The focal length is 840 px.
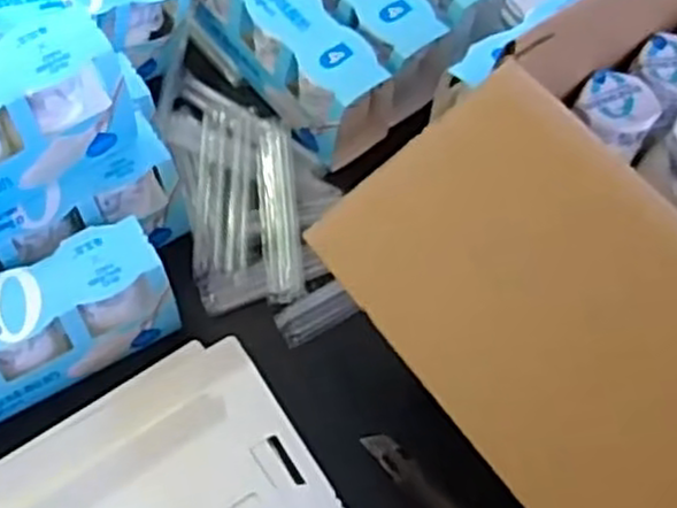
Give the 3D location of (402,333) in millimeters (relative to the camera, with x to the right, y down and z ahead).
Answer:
(34, 45, 489)

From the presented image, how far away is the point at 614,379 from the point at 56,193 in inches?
14.37

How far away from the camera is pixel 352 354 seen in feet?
2.101

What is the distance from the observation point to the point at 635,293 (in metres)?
0.456

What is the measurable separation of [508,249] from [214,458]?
25.2cm

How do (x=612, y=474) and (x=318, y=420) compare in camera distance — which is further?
(x=318, y=420)

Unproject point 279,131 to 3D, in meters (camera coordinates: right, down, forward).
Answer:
(-0.049, -0.100, 0.688)

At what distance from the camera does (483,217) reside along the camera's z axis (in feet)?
1.579

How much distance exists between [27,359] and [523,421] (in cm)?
31.7

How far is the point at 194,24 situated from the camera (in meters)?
0.728

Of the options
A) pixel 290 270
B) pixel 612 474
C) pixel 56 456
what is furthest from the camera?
pixel 290 270

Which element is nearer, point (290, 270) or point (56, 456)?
point (56, 456)

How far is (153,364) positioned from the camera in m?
0.606

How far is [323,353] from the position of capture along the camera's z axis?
2.090 ft

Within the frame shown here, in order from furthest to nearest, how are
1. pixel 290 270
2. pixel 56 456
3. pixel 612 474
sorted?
pixel 290 270 → pixel 56 456 → pixel 612 474

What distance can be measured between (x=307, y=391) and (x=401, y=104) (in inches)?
10.19

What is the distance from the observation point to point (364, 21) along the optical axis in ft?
2.175

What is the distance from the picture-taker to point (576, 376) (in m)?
0.465

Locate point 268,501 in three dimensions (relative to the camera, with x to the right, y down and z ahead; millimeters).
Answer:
(-49, 169, 578)

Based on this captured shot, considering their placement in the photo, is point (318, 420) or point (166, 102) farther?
point (166, 102)

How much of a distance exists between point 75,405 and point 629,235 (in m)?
0.387

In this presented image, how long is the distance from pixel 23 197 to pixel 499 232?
313 mm

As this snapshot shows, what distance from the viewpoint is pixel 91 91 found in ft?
1.791
